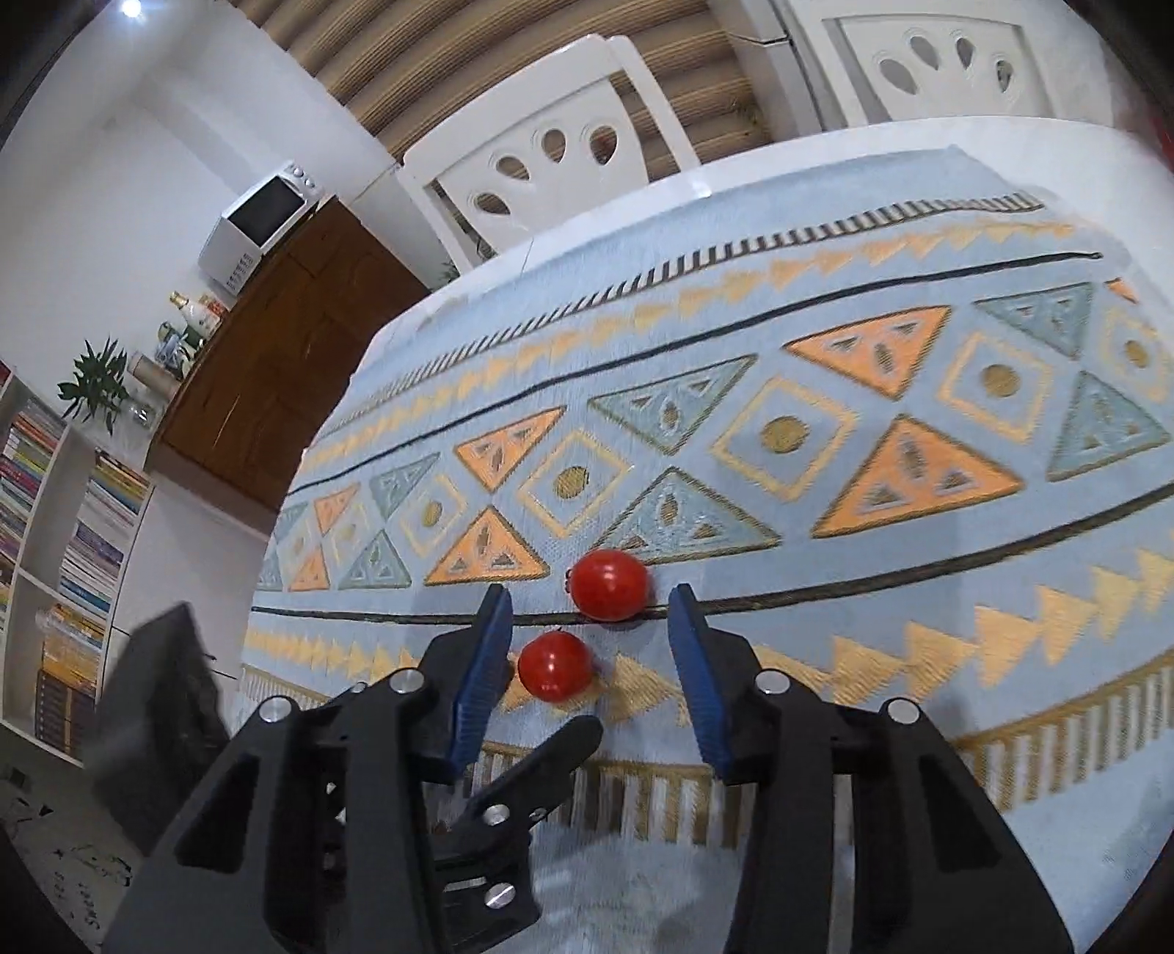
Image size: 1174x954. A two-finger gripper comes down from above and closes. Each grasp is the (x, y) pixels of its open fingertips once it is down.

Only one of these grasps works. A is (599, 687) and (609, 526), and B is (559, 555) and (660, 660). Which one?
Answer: B

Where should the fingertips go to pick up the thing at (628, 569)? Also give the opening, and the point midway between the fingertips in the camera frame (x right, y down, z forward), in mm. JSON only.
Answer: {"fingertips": [[605, 530], [627, 660]], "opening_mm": 55, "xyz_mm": [11, 42, 172]}

